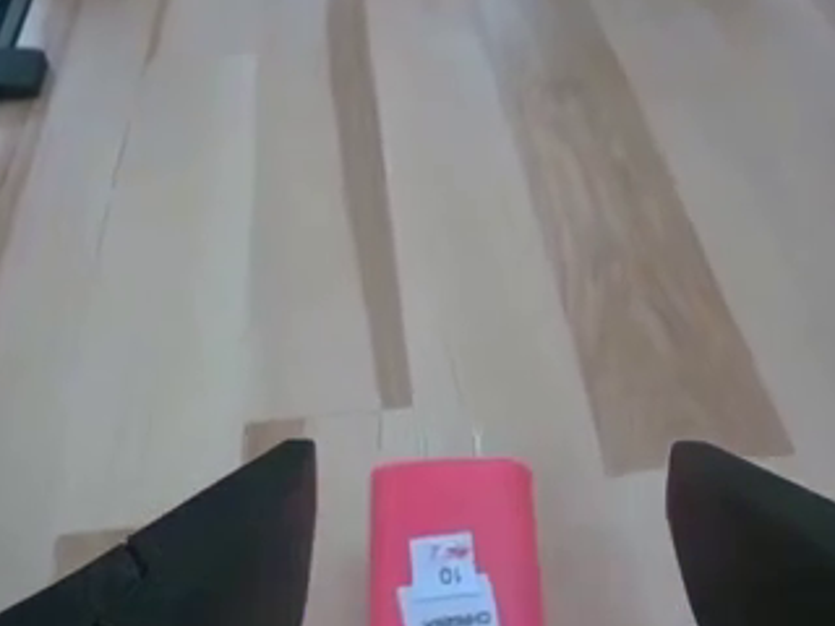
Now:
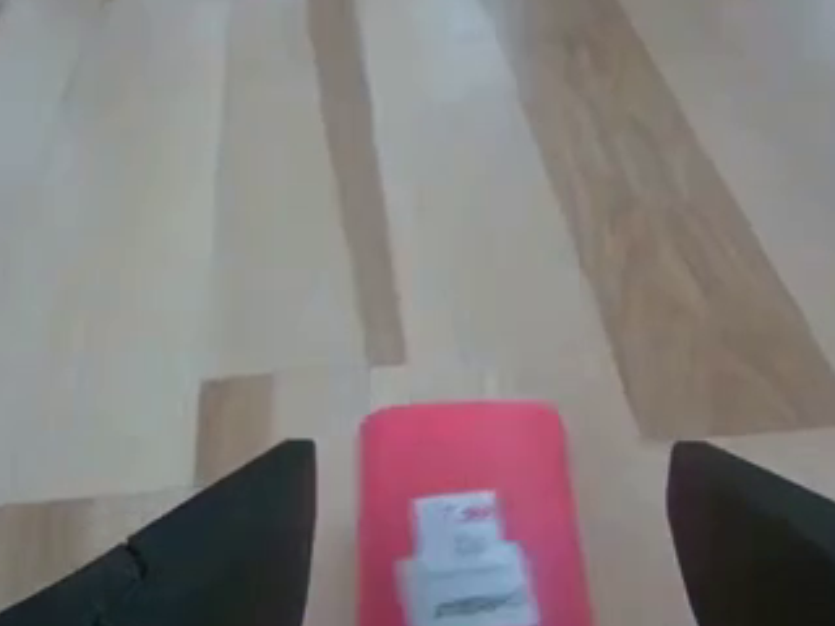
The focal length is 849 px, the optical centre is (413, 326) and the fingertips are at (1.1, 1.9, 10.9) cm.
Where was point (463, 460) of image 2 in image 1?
[449, 507]
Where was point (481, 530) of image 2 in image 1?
[460, 564]
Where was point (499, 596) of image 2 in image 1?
[473, 615]
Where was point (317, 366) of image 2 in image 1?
[339, 411]
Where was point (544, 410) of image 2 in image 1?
[515, 465]
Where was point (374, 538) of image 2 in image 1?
[381, 570]
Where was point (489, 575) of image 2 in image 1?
[466, 599]
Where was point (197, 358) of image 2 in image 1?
[237, 403]
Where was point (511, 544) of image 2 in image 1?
[483, 575]
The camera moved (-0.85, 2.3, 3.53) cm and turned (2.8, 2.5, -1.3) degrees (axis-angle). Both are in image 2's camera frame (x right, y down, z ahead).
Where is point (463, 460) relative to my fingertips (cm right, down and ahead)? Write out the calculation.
In image 1: (449, 507)
Lens distortion: small
Without the rotation = (449, 507) rotated by (-2.8, -2.5, 1.3) degrees = (408, 551)
Disparity in y = 551 − 460 = 91 px
Pixels from centre = 551 − 326 = 225 px
Depth = (focal length × move down − pixels from centre × move ahead) / disparity = (849 × 2.3 − 225 × 3.53) / 91 = (1952.7 − 794.25) / 91 = 1158.45 / 91 = 12.7 cm
Right of the camera = (x − centre x) × depth / focal length = (463 − 413) × 12.7 / 849 = 0.7 cm
Down from the camera = (y − centre y) × depth / focal length = (460 − 326) × 12.7 / 849 = 2.0 cm
Offset = (right, down, depth) − fingertips = (0.7, 2.0, 12.7) − (1.1, 1.9, 10.9) = (-0.4, 0.1, 1.8) cm
Between the fingers? no
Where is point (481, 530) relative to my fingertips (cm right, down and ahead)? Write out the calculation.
In image 1: (460, 564)
Lens distortion: small
Without the rotation = (460, 564) rotated by (-2.8, -2.5, 1.3) degrees = (417, 610)
Disparity in y = 610 − 530 = 80 px
Pixels from centre = 610 − 326 = 284 px
Depth = (focal length × move down − pixels from centre × move ahead) / disparity = (849 × 2.3 − 284 × 3.53) / 80 = (1952.7 − 1002.52) / 80 = 950.18 / 80 = 11.9 cm
Right of the camera = (x − centre x) × depth / focal length = (481 − 413) × 11.9 / 849 = 1.0 cm
Down from the camera = (y − centre y) × depth / focal length = (530 − 326) × 11.9 / 849 = 2.9 cm
Offset = (right, down, depth) − fingertips = (1.0, 2.9, 11.9) − (1.1, 1.9, 10.9) = (-0.1, 1.0, 1.0) cm
Between the fingers? maybe
